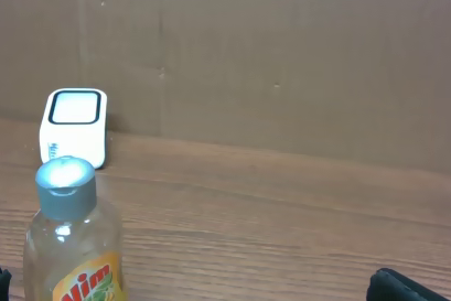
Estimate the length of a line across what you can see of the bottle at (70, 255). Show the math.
True span ≈ 5.6 cm
Edges: (23, 258), (120, 253)
Span in the image = sqrt((120 - 23)^2 + (258 - 253)^2) = 97 px
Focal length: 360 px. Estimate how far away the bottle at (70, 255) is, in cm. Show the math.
Depth = focal length * true span / span in the image = 360 * 5.6 / 97 = 20.8 cm
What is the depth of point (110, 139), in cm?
63.2
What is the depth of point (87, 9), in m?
0.589
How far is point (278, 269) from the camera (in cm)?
36.4
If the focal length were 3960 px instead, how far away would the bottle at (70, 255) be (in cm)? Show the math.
Depth = focal length * true span / span in the image = 3960 * 5.6 / 97 = 228.6 cm
